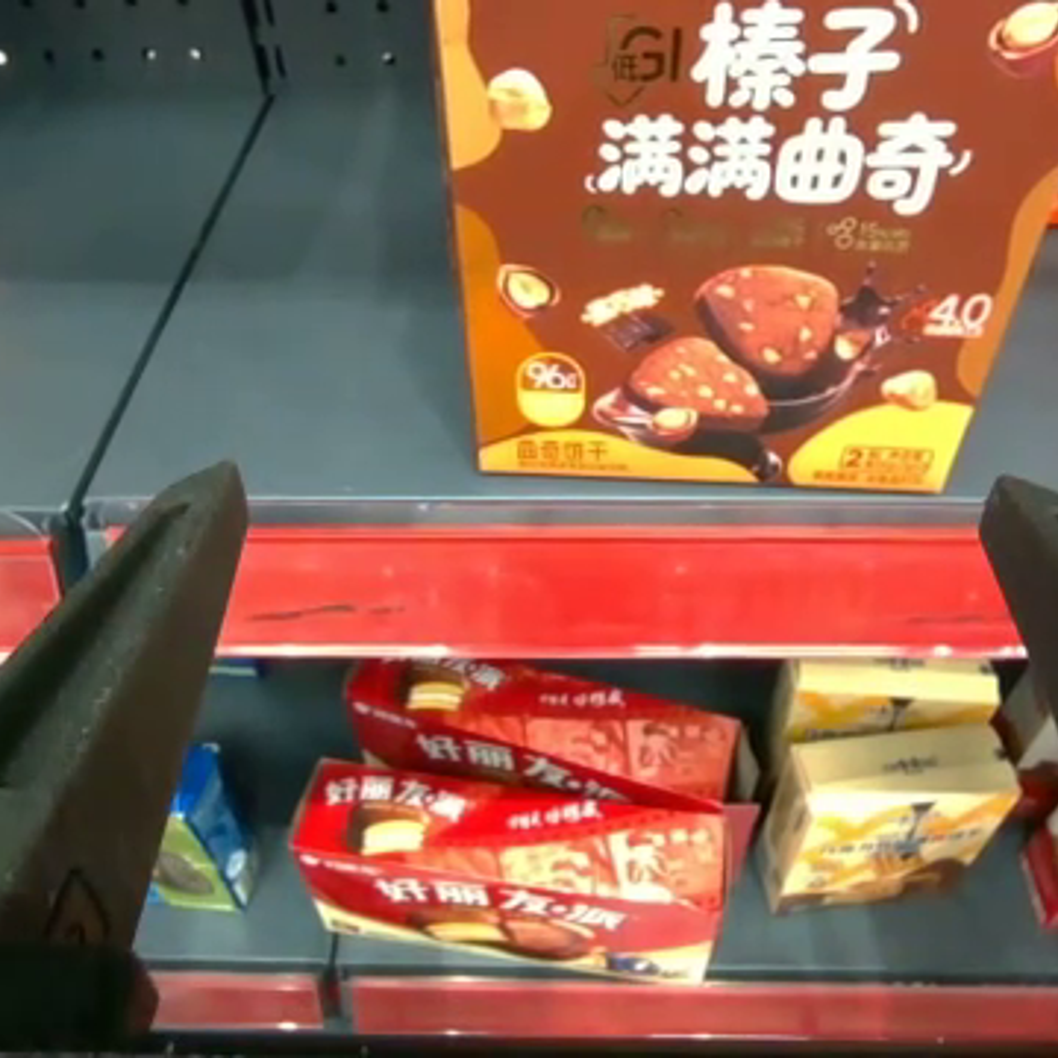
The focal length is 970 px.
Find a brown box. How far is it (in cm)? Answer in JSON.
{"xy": [750, 239], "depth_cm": 21.8}
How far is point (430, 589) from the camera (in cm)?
28.6
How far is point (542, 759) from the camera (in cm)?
54.7
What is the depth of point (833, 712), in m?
0.55
